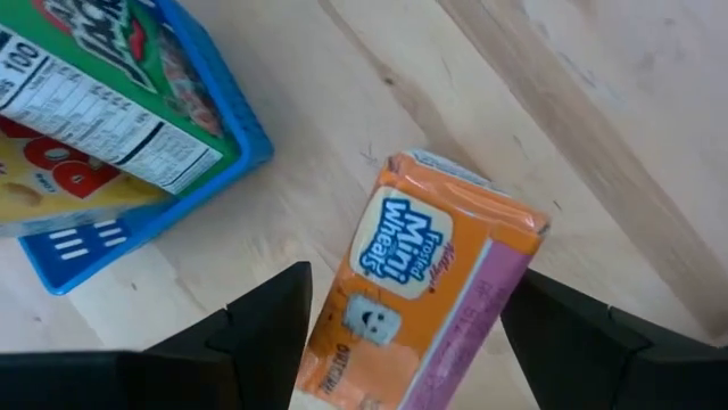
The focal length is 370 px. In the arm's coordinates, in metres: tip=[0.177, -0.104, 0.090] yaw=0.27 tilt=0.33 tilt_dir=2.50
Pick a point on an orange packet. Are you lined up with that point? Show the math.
Orange packet: pixel (448, 238)
Going straight down, the gripper lands at: (401, 273)
Gap right in the picture ~ 0.013 m
Gap up in the picture ~ 0.015 m
Picture right, in the arm's axes = (cos(yaw), sin(yaw)) = (cos(0.27), sin(0.27)) = (0.964, 0.267)
Picture up, in the arm's axes = (-sin(yaw), cos(yaw)) = (-0.267, 0.964)
Move = gap right * picture right + gap up * picture up = 0.013 * (0.964, 0.267) + 0.015 * (-0.267, 0.964) = (0.009, 0.018) m
Goal = tip + move = (0.177, -0.104) + (0.009, 0.018) = (0.186, -0.086) m
Length of the move = sqrt(0.009**2 + 0.018**2) = 0.02012 m
Lined up (within 0.02 m)? 0.02012 >= 0.02, so no
